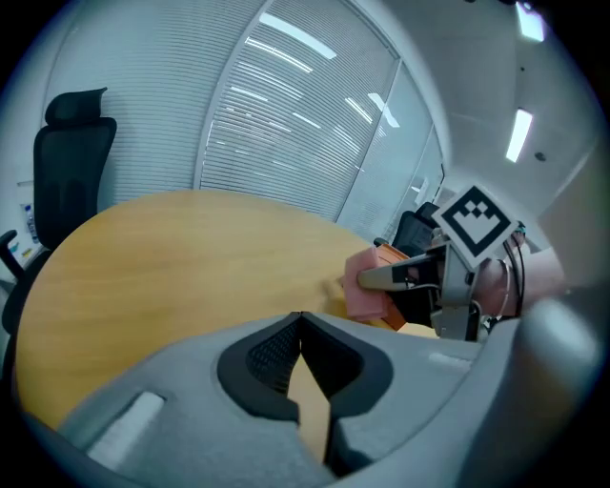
What's the camera's distance to the surface at x=434, y=194 (metres)?
2.435 metres from the camera.

How far does the camera sit from the surface at x=247, y=212 (metres)?
0.484 metres.

I'm checking: the surface at x=221, y=253 further than 0.54 metres from the camera? True or false?
False.

How far away does the surface at x=420, y=288 sit from the point where this was shot (metres)?
I'd estimate 0.129 metres.

Quick one: depth of the surface at x=396, y=209 (metres)?
Estimated at 1.816 metres.

